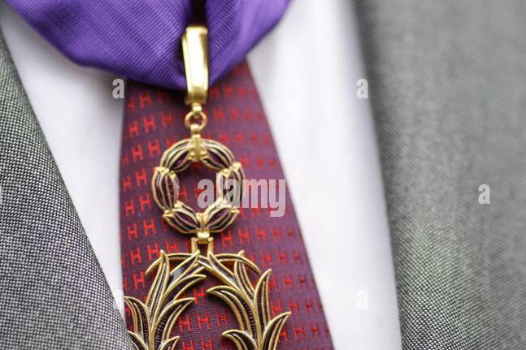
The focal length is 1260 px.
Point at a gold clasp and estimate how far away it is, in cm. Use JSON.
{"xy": [196, 75], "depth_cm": 41.0}
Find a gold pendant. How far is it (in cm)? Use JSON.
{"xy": [194, 273], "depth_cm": 38.9}
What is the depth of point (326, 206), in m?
0.42
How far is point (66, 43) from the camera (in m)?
0.41
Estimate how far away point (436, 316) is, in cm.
39.4
